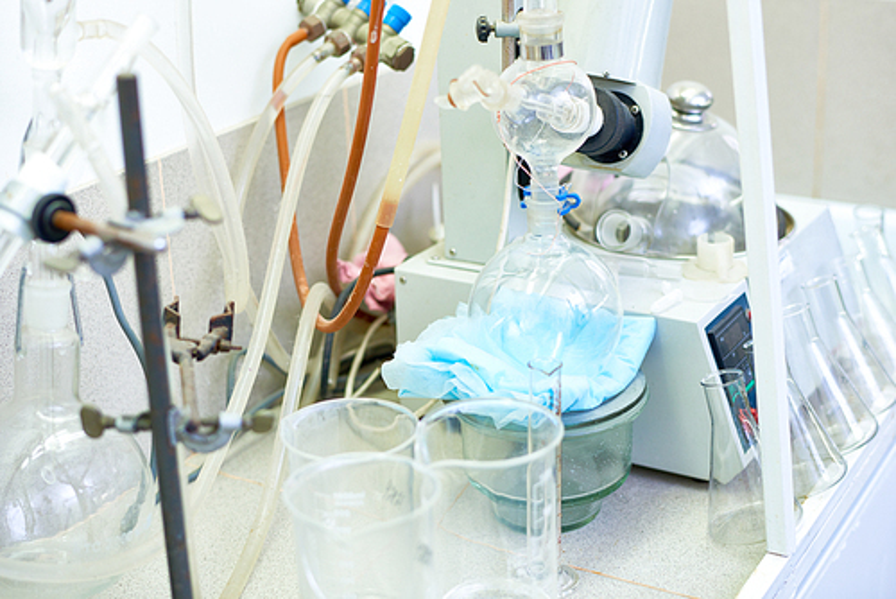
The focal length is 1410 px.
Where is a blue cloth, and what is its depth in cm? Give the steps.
Location: (515, 345)
Opposite edges: (382, 370), (651, 341)
Span in pixels = √((651 - 382)² + (370 - 341)²) = 271 px
Real span ≈ 27.0 cm
Depth = focal length × real span / span in pixels = 1410 × 27.0 / 271 = 140.5 cm
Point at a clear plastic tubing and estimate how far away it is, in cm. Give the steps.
Location: (275, 271)
Opposite edges: (199, 504), (346, 63)
Span in pixels = √((346 - 199)² + (504 - 63)²) = 465 px
Real span ≈ 49.0 cm
Depth = focal length × real span / span in pixels = 1410 × 49.0 / 465 = 148.6 cm
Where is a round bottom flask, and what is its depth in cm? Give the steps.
Location: (551, 298)
Opposite edges: (516, 241), (597, 373)
Span in pixels = √((597 - 516)² + (373 - 241)²) = 155 px
Real span ≈ 15.5 cm
Depth = focal length × real span / span in pixels = 1410 × 15.5 / 155 = 141.0 cm
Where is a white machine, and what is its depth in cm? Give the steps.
Location: (676, 332)
Opposite edges: (400, 325), (801, 300)
Span in pixels = √((801 - 400)² + (325 - 300)²) = 402 px
Real span ≈ 43.7 cm
Depth = focal length × real span / span in pixels = 1410 × 43.7 / 402 = 153.3 cm
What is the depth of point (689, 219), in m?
1.667
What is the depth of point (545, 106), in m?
1.317
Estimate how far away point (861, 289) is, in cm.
171.9
